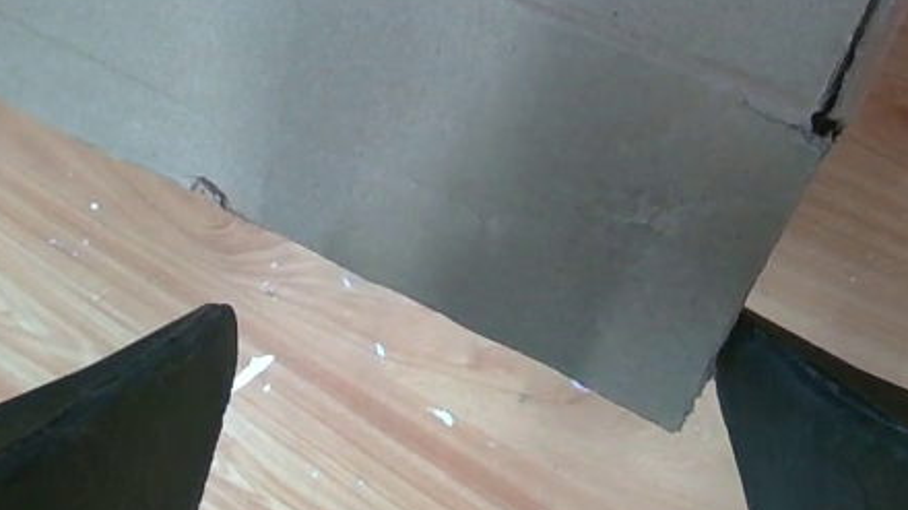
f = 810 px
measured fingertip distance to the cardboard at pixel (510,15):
0.057 m
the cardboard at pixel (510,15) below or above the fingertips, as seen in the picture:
above
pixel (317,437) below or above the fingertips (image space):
below
